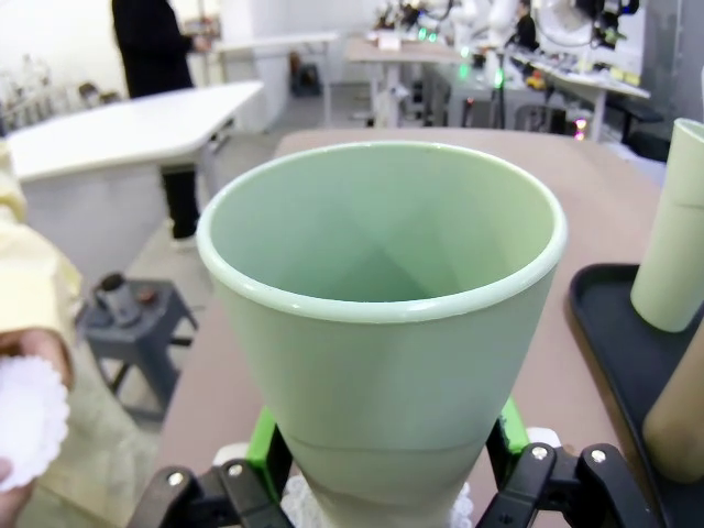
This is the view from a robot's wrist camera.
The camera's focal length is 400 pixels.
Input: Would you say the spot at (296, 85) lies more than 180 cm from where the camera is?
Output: yes
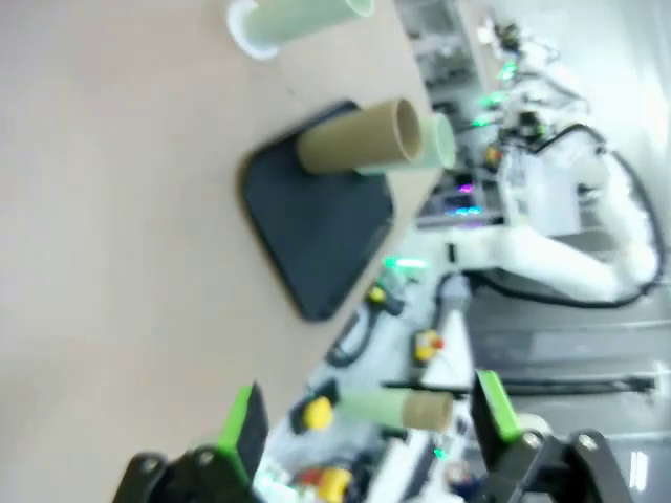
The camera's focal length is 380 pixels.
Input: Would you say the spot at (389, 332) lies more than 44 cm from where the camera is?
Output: yes
